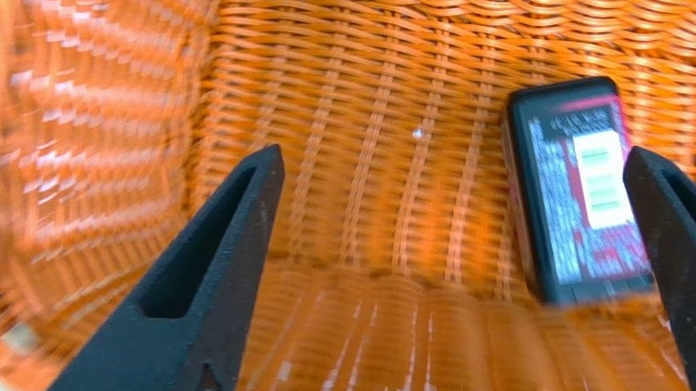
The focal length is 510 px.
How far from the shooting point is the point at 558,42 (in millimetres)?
216

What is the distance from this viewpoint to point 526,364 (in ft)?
0.575

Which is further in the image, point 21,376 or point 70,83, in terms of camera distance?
point 70,83

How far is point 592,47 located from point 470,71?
55 millimetres

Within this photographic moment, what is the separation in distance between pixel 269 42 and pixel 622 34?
0.509 ft

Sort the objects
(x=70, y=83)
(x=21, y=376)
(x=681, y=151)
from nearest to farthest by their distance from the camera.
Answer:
(x=21, y=376)
(x=70, y=83)
(x=681, y=151)

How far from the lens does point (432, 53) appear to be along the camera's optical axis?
22.5cm

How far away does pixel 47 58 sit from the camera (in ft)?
0.575

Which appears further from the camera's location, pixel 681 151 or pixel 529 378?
pixel 681 151

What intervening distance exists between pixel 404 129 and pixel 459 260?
6.3 cm

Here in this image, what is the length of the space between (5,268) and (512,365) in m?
0.168

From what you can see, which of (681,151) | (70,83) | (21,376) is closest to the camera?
(21,376)

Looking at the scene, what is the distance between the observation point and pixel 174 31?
0.720ft

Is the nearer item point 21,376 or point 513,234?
point 21,376

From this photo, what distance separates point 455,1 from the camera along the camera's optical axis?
21.3 cm

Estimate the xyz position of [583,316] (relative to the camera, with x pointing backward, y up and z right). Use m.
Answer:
(-0.208, -0.052, 0.101)

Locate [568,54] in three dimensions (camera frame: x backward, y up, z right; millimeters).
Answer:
(-215, 63, 98)

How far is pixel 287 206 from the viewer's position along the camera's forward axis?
23.2 cm

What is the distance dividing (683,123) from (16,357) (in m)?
0.263

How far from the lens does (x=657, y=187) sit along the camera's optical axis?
102 mm

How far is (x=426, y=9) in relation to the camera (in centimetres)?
22.1

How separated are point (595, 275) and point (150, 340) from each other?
0.146m

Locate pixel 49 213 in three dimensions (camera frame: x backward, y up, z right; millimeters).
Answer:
(-183, -6, -100)
